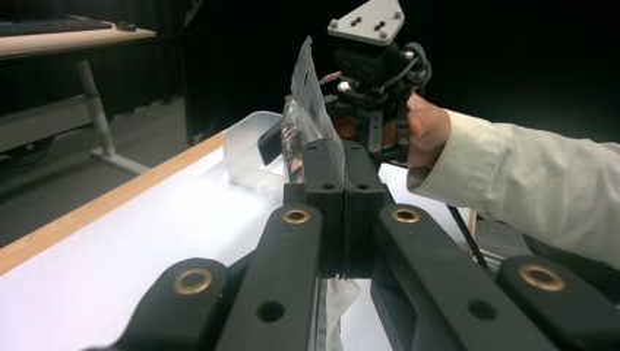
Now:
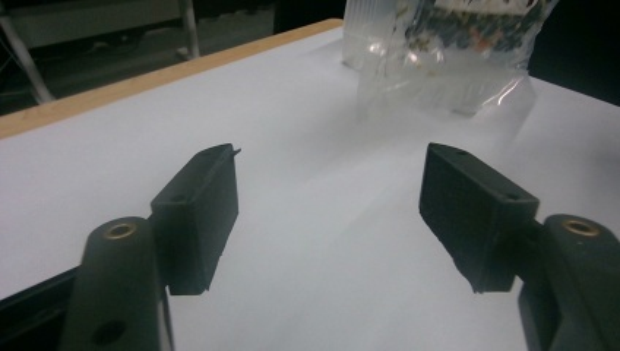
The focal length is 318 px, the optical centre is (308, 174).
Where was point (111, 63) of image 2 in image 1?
[16, 176]
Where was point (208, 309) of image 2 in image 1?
out of view
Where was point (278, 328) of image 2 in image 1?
out of view
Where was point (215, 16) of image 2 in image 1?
[130, 112]
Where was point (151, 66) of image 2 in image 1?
[63, 172]
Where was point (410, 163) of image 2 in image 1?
hidden
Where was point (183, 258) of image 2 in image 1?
on the gripper
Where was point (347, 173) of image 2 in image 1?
hidden
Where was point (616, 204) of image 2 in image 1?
hidden
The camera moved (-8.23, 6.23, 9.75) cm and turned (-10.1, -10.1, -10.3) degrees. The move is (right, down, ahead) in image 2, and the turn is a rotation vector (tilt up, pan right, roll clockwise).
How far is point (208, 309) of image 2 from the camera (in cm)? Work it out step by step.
In image 1: out of view, so can't triangulate
Depth by eye ≈ 20.1 cm
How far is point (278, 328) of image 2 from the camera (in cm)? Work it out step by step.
In image 1: out of view, so can't triangulate
Depth by eye ≈ 19.7 cm
